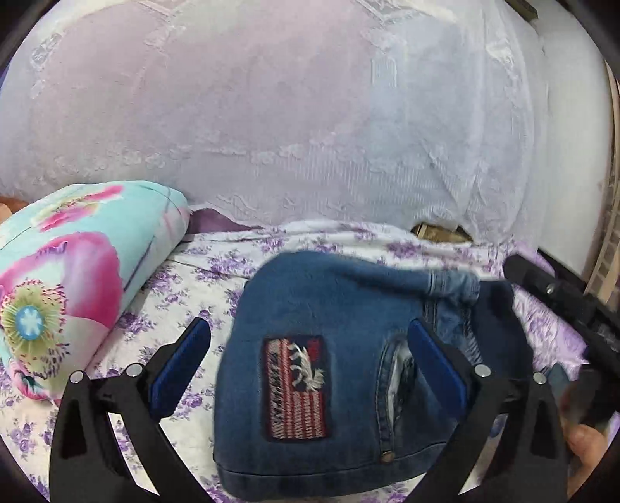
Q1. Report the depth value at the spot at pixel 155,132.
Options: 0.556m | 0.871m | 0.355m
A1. 0.355m

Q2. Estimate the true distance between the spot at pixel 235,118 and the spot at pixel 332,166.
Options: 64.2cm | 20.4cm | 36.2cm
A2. 20.4cm

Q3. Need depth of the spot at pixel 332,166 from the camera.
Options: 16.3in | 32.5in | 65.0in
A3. 16.3in

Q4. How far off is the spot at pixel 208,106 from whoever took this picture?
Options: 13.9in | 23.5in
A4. 13.9in

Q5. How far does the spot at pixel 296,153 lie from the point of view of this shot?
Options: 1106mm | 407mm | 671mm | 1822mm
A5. 407mm

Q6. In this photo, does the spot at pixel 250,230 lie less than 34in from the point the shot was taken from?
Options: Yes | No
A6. Yes

